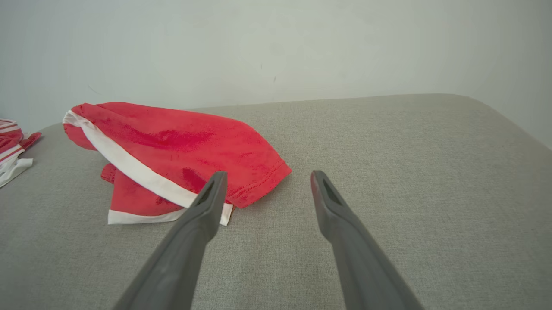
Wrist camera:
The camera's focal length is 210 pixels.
> Does the spot at pixel x=293, y=227 lie farther from the camera than the garment near x=181, y=142?
no
> How far is the spot at pixel x=60, y=299 from me, looking through this camera in inches?
approximately 7.3 inches
> What is the depth value of the spot at pixel x=120, y=191 in inches?
approximately 8.8 inches
